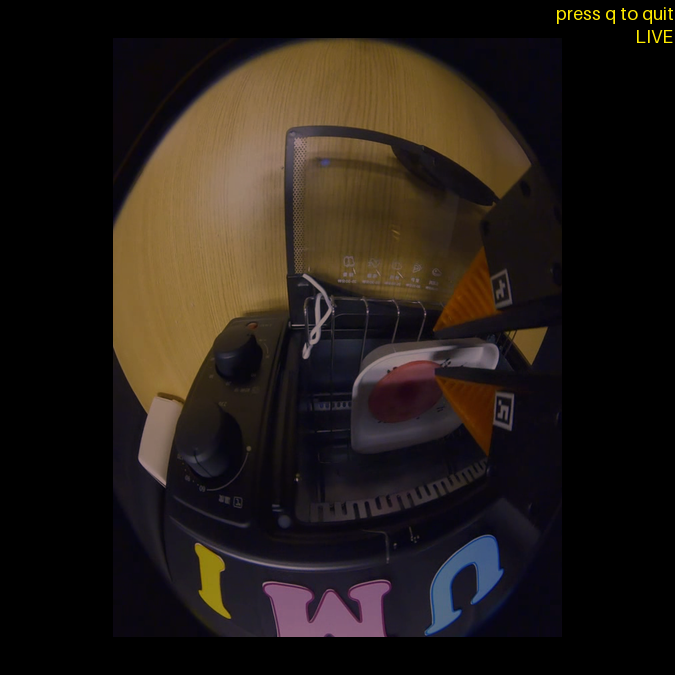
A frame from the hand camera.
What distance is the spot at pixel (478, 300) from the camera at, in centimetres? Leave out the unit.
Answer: 7.9
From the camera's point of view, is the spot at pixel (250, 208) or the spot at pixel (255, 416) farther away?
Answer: spot at pixel (250, 208)
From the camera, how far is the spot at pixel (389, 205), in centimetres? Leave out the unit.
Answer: 15.7
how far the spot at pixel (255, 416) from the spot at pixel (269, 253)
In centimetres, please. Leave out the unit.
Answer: 14.4
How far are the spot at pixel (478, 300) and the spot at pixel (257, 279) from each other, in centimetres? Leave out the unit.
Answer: 20.2
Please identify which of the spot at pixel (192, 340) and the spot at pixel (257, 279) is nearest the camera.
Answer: spot at pixel (257, 279)
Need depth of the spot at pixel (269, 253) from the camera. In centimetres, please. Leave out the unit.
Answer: 17.9
